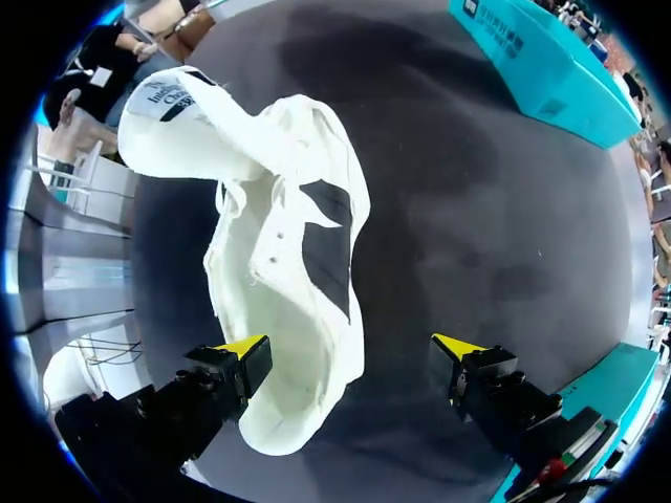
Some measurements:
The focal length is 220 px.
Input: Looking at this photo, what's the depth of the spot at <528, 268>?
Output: Approx. 0.188 metres
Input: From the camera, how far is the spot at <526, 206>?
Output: Approx. 0.190 metres
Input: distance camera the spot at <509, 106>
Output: Approx. 0.195 metres
